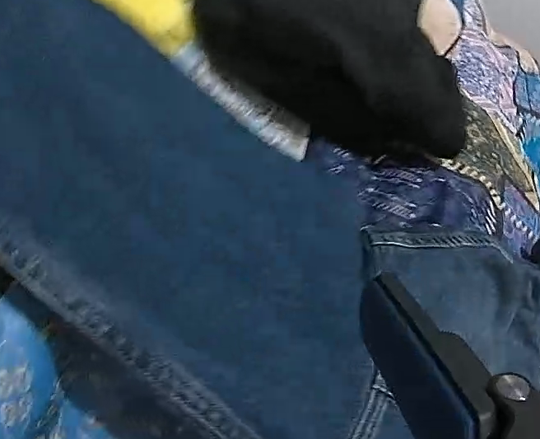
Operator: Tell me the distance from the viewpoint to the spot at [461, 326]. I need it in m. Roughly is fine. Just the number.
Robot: 0.33
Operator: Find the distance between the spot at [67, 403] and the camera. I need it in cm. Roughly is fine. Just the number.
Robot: 21
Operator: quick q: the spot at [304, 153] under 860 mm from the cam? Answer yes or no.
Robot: Yes.
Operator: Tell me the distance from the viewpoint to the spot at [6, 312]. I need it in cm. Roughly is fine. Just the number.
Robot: 17
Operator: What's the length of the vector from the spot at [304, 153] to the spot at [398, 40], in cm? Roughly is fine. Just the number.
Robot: 11
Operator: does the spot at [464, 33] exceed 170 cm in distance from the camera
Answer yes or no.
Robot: No.
